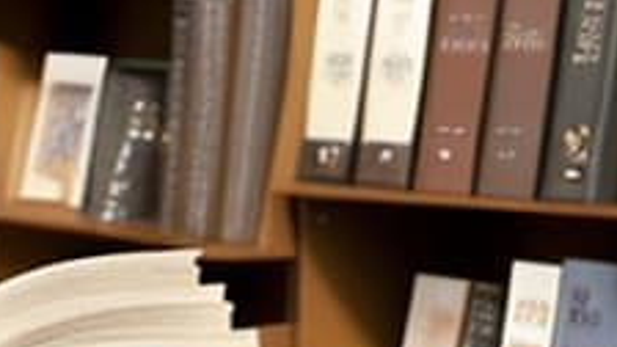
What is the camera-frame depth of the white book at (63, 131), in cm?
295.7
